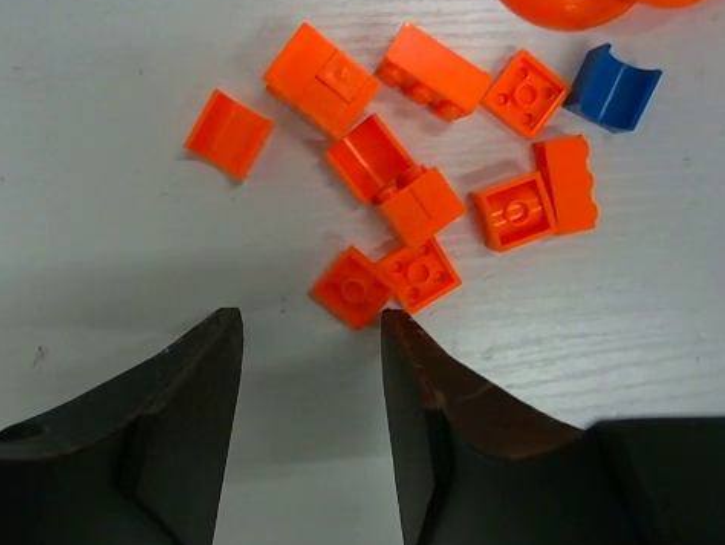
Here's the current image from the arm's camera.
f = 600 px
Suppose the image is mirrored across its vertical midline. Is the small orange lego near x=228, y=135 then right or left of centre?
Right.
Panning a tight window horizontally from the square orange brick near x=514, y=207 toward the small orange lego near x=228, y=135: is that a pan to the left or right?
Left.
